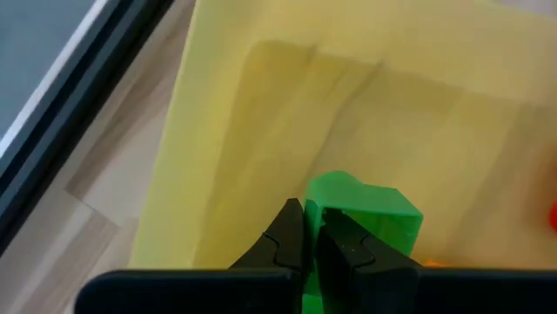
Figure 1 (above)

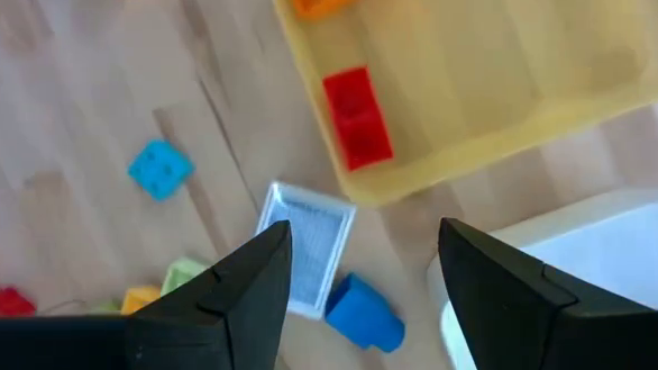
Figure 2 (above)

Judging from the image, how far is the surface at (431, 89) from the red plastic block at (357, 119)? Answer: about 7.2 centimetres
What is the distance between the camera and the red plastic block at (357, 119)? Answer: about 23.8 centimetres
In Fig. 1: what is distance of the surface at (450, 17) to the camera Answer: about 17.9 centimetres
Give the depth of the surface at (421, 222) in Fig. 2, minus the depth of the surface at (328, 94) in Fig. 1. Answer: 10.3 centimetres
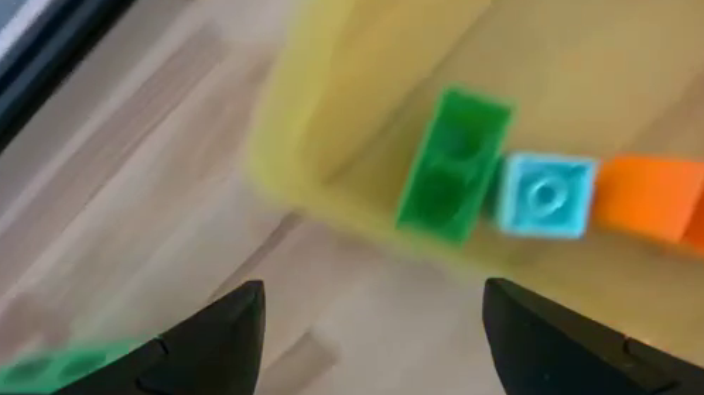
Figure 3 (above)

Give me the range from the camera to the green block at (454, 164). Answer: about 20.3 centimetres
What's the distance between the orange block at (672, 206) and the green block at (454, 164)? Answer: about 8.7 centimetres
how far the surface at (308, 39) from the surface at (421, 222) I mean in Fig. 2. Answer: about 16.3 centimetres
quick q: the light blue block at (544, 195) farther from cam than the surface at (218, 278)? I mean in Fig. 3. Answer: no
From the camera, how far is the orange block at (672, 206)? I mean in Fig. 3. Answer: about 18.5 centimetres
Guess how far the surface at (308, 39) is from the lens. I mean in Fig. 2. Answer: about 27.1 centimetres
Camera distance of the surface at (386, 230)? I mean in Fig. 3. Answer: about 23.9 centimetres
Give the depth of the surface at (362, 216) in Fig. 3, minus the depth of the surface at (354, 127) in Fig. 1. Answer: 6.1 centimetres
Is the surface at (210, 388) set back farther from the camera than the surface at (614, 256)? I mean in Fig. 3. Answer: no
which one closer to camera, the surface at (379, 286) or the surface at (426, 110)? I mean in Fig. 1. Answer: the surface at (379, 286)
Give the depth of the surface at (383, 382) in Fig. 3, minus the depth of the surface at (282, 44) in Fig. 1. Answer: 6.3 centimetres
